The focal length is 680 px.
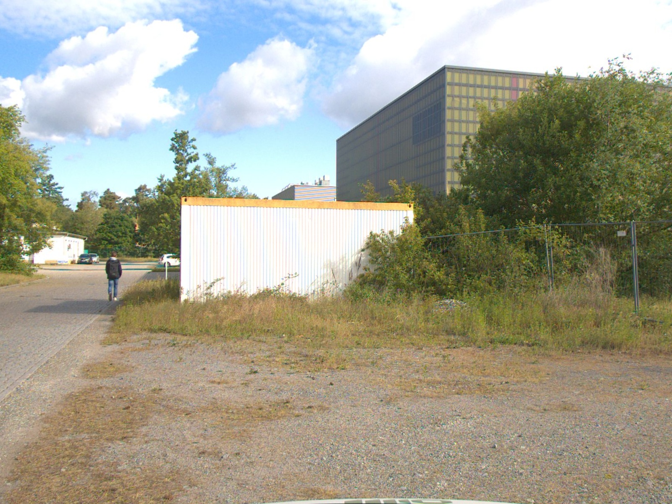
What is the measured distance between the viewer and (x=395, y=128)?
136ft

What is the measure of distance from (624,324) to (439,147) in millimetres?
24650

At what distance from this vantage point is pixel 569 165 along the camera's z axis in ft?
63.0

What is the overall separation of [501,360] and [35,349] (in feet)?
23.6

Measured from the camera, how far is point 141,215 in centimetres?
7079

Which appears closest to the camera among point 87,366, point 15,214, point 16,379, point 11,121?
point 16,379

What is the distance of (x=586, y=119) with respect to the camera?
19479 millimetres

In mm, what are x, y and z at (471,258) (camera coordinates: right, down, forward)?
(3570, 163, 17802)

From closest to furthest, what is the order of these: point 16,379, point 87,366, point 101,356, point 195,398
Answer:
1. point 195,398
2. point 16,379
3. point 87,366
4. point 101,356

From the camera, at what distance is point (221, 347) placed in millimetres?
10891

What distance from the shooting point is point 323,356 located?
9864 mm

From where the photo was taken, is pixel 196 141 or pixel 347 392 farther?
pixel 196 141

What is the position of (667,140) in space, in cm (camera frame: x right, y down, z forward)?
(917, -295, 1842)

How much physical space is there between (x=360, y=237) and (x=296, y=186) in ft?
190

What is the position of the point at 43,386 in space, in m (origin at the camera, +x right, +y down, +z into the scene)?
(-3.37, 1.48, 7.96)

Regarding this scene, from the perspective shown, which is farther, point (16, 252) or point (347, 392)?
point (16, 252)

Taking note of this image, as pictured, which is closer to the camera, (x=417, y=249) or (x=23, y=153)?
(x=417, y=249)

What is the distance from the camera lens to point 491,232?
17.3 metres

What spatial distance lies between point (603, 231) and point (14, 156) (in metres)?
28.3

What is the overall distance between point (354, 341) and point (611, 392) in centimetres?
493

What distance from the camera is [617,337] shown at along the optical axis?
10846 mm

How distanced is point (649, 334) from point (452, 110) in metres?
23.6

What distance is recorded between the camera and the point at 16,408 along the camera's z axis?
6801 millimetres
